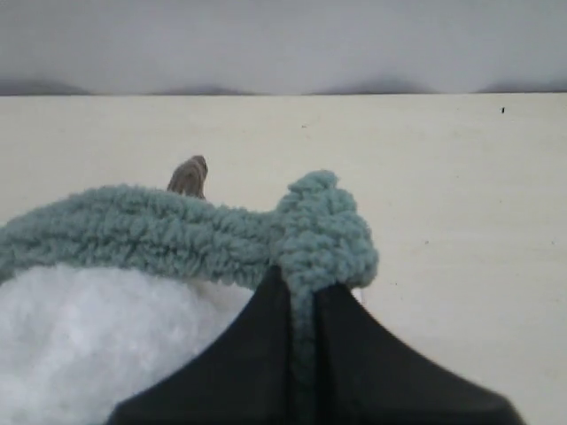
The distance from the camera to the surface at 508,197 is 36 centimeters.
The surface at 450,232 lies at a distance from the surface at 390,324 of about 9 centimeters.
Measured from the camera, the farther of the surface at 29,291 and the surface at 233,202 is the surface at 233,202.
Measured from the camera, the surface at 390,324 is 30 centimeters away.
